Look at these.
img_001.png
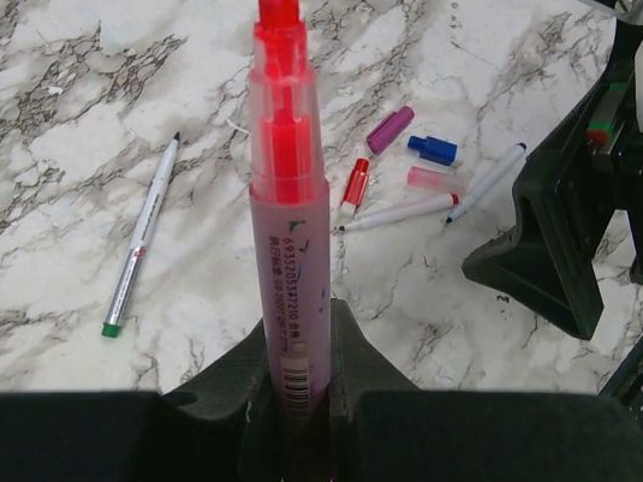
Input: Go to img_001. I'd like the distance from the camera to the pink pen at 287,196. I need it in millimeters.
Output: 61
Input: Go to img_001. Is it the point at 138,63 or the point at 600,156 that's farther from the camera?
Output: point at 138,63
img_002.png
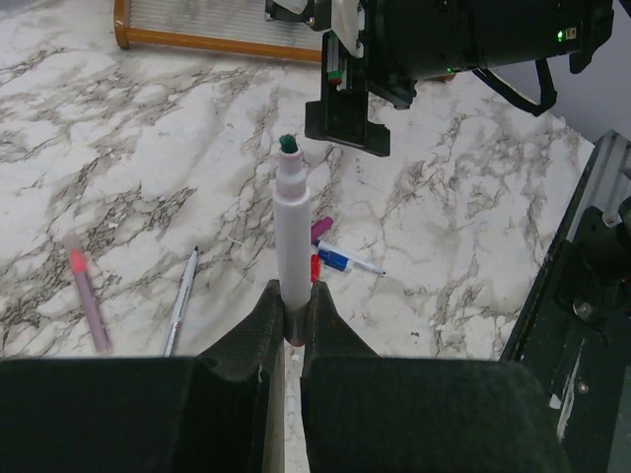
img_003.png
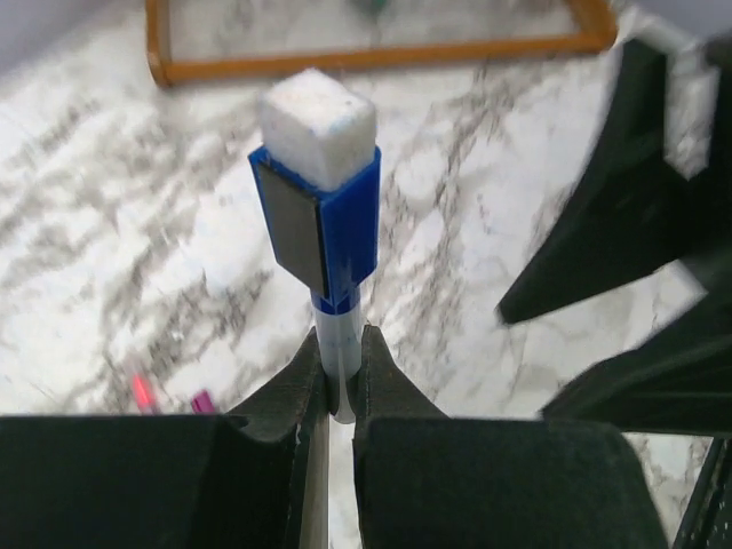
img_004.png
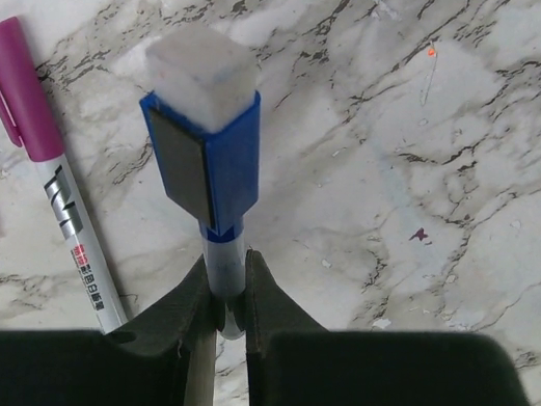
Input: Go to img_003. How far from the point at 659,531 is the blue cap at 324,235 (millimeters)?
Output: 64
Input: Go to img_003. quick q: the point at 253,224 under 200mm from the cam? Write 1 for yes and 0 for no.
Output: 0
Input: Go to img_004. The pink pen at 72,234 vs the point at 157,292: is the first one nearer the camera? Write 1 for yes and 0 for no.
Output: 1
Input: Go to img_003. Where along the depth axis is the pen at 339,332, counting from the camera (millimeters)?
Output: 103
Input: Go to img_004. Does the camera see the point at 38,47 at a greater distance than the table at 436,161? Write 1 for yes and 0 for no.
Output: 0
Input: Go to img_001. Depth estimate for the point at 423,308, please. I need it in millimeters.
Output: 311
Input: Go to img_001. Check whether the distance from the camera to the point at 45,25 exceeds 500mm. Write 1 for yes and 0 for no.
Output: 0
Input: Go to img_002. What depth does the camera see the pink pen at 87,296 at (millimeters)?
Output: 336
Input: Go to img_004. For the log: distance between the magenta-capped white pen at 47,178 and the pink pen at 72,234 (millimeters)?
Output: 22
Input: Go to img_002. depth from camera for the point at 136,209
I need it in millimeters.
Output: 395
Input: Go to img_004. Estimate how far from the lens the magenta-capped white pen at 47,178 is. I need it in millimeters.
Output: 130
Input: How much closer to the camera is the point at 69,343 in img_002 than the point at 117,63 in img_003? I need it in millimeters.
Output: 133
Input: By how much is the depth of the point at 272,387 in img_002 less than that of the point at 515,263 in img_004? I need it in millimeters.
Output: 97
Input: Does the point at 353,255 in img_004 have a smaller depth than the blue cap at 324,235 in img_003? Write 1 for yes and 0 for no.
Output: 0
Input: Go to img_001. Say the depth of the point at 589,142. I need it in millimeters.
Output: 171
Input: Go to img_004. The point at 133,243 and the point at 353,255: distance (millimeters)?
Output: 87
